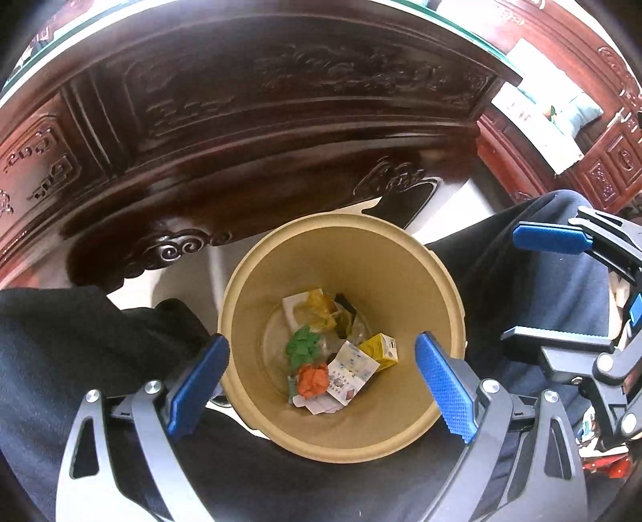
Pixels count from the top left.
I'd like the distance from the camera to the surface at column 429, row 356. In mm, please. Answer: About 98 millimetres.
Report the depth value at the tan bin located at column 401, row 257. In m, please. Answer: Maybe 0.322 metres.
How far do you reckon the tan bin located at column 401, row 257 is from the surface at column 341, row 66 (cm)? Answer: Straight line: 24.5 centimetres.
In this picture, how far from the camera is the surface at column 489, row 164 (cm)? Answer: The depth is 61.6 centimetres.
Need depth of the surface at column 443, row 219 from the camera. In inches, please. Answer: That's 24.5 inches.
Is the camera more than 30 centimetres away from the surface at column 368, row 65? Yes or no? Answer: No
